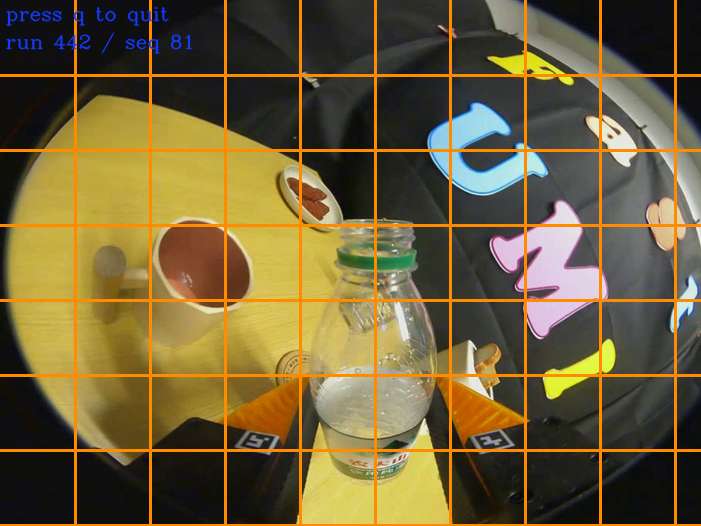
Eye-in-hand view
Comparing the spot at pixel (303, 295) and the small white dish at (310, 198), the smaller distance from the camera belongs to the spot at pixel (303, 295).
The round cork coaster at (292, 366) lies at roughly 28.5 centimetres from the camera.
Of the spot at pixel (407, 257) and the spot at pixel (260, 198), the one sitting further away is the spot at pixel (260, 198).
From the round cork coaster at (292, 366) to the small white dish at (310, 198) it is 45.4 centimetres.
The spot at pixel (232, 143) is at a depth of 50.2 centimetres.
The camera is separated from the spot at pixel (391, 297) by 9.4 centimetres.
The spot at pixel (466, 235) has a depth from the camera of 60.2 centimetres.
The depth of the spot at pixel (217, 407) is 17.7 centimetres.
